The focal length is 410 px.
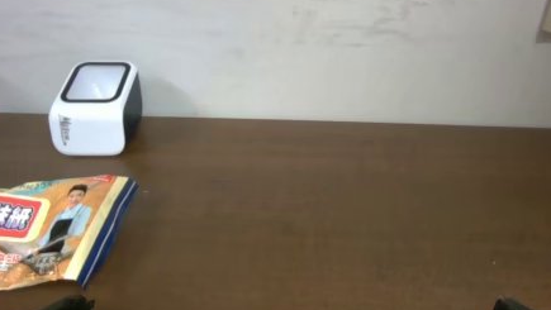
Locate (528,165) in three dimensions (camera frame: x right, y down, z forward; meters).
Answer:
(0.325, 0.013, 0.512)

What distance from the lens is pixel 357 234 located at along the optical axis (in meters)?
0.39

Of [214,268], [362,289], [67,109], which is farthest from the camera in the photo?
[67,109]

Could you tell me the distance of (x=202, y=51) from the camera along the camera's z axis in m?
0.60

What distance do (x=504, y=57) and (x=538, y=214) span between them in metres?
0.26

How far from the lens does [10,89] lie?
64.3cm

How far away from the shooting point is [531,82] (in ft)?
1.93

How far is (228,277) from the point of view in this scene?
33.7 cm

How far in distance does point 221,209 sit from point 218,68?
0.26 metres

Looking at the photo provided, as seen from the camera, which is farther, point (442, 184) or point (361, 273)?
point (442, 184)

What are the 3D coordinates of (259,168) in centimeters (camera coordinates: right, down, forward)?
(-1.9, 1.7, 49.9)

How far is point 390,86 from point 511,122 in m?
0.20

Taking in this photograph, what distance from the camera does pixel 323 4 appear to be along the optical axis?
55.7cm

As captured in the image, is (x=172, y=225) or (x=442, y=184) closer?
(x=172, y=225)

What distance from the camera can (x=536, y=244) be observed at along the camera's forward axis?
1.221 ft

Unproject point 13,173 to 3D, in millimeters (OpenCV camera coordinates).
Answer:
(-306, 23, 487)

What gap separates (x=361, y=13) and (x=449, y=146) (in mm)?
218

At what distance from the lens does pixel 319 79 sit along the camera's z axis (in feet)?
1.99

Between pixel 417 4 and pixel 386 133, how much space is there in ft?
0.59

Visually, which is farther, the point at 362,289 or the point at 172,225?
the point at 172,225

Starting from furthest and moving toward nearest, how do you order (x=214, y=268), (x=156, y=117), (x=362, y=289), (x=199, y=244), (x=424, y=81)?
(x=156, y=117) > (x=424, y=81) > (x=199, y=244) > (x=214, y=268) > (x=362, y=289)

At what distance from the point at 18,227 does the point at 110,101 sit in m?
0.21

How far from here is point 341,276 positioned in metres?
0.34
